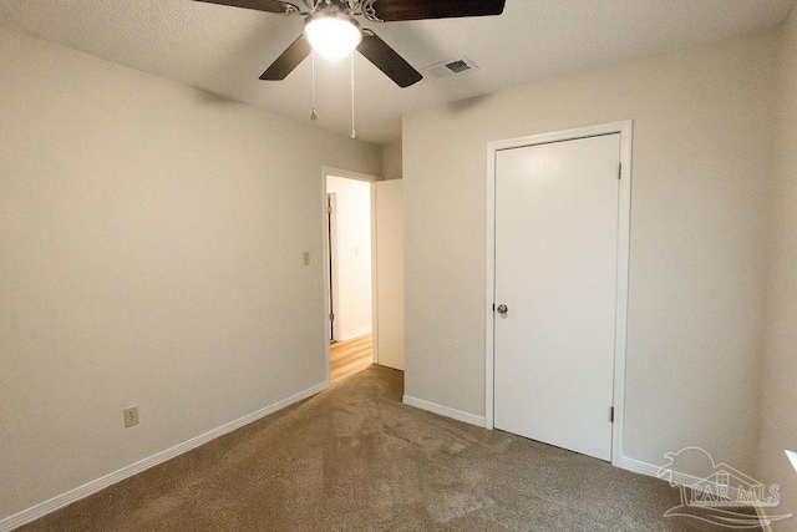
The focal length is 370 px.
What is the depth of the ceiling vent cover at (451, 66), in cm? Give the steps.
Edge pixels: (427, 74), (473, 62)
True size: about 27.9 cm
Apparent size = sqrt((473 - 427)^2 + (74 - 62)^2) = 48 px
Distance from the camera = focal length * true size / apparent size = 370 * 27.9 / 48 = 215.1 cm
